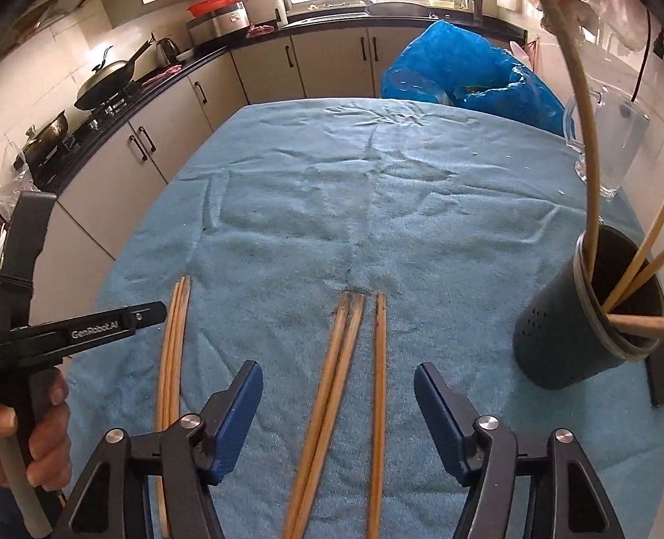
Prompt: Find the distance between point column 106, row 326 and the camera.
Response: approximately 0.123 m

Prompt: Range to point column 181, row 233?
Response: approximately 0.289 m

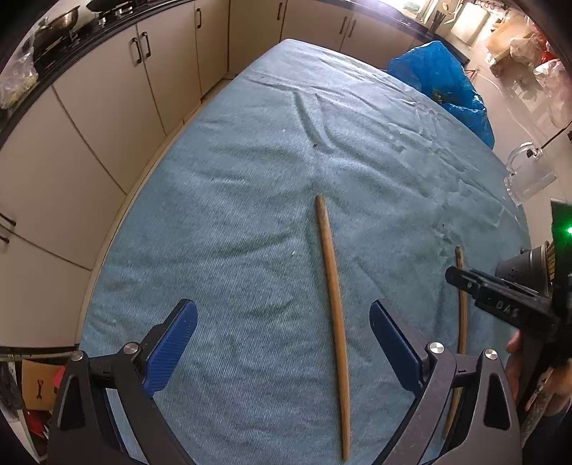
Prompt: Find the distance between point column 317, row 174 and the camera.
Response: approximately 0.197 m

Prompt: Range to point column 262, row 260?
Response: approximately 0.162 m

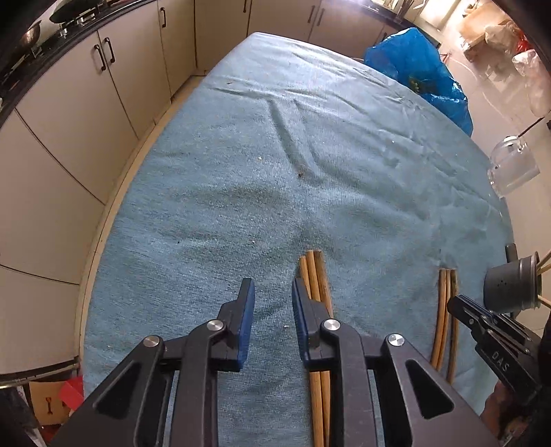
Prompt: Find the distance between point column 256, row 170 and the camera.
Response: approximately 0.165 m

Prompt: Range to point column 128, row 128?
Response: approximately 0.759 m

